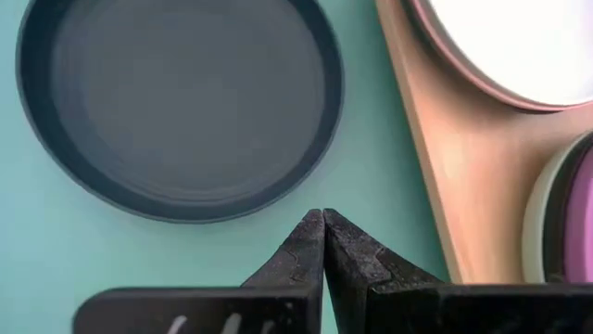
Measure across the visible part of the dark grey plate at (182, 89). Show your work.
Physical span ≈ 19.0 cm
Edges: (27, 110), (339, 110)
Span in pixels = 339 − 27 = 312 px
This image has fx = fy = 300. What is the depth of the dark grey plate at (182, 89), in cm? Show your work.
Distance = focal length × physical span / span in pixels = 300 × 19.0 / 312 = 18.3 cm
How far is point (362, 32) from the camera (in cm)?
25.0
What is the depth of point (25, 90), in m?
0.17
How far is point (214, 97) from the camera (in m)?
0.21
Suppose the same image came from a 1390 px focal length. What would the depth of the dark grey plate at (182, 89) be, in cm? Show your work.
Distance = focal length × physical span / span in pixels = 1390 × 19.0 / 312 = 84.6 cm
